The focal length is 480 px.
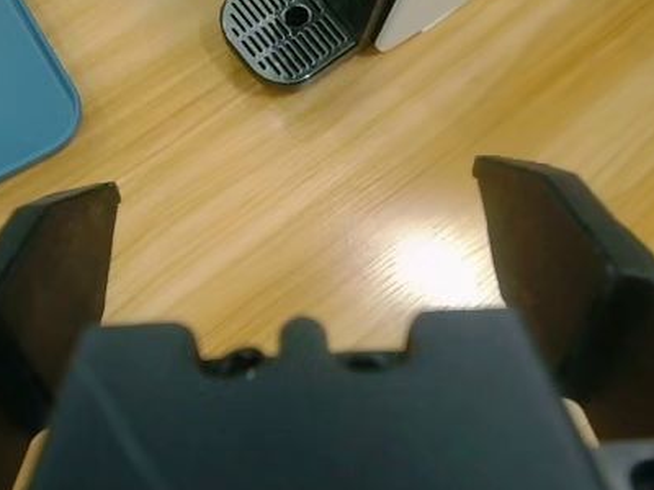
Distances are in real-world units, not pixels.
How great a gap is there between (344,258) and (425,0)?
184mm

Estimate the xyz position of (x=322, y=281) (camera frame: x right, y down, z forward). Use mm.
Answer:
(-3, 25, 339)

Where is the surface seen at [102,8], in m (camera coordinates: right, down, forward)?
(-0.164, -0.173, 0.336)

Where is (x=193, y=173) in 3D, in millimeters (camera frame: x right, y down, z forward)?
(-94, -50, 332)

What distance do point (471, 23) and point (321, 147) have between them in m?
0.17

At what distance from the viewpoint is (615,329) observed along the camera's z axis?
0.268 feet

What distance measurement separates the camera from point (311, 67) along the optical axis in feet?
1.11

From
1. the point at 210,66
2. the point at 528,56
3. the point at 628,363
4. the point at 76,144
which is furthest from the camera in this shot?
the point at 528,56

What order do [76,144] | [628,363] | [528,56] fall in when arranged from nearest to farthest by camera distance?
[628,363] < [76,144] < [528,56]

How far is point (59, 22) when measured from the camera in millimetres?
328

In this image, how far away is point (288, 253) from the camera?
33.7 cm

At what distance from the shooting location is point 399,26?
33.7 centimetres

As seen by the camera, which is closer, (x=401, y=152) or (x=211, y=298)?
(x=211, y=298)

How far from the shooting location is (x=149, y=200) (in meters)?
0.32

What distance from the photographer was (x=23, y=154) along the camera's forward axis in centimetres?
31.1

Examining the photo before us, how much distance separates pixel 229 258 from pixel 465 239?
0.562ft

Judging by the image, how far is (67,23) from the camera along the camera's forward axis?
1.080 feet

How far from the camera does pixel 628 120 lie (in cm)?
40.5

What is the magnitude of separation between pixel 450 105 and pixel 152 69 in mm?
225

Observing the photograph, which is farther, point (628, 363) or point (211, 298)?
point (211, 298)

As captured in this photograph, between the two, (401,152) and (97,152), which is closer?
(97,152)

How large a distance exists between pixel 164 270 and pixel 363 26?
21.4 centimetres

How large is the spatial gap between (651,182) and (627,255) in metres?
0.39
